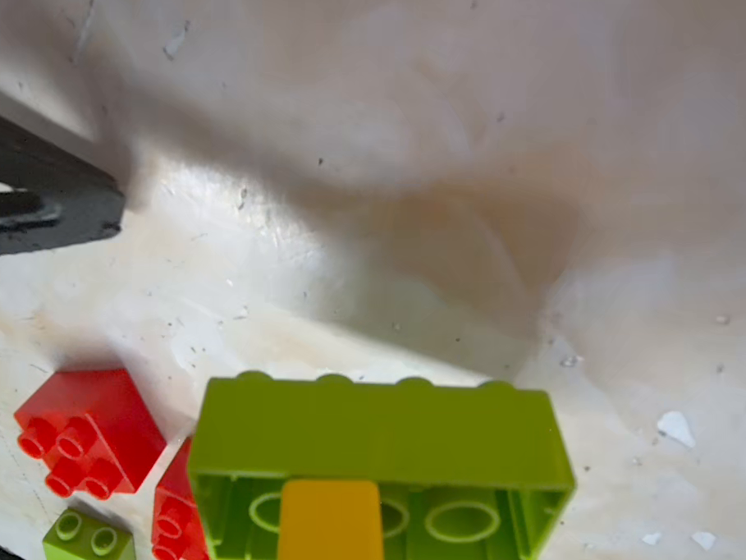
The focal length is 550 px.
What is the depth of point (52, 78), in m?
0.125
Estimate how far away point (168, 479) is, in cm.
16.8
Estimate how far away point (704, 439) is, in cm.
12.3
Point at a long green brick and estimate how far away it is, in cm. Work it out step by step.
Location: (459, 453)
Edge pixels: (188, 467), (575, 482)
Size in the image = √((575 - 188)² + (482 - 467)²) = 387 px
Real size ≈ 6.4 cm
Depth = focal length · real size / size in the image = 550 · 6.4 / 387 = 9.1 cm
